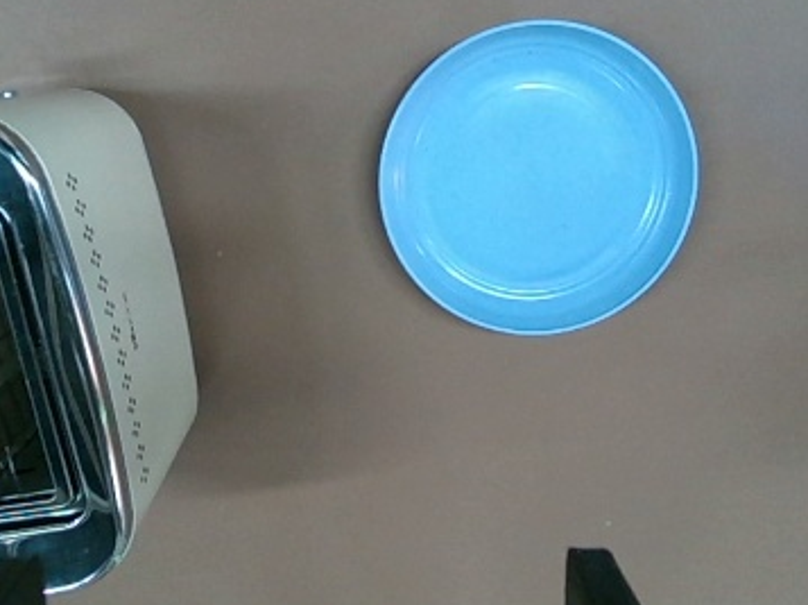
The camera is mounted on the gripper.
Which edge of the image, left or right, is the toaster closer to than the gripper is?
left

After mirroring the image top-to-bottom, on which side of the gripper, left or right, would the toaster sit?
left

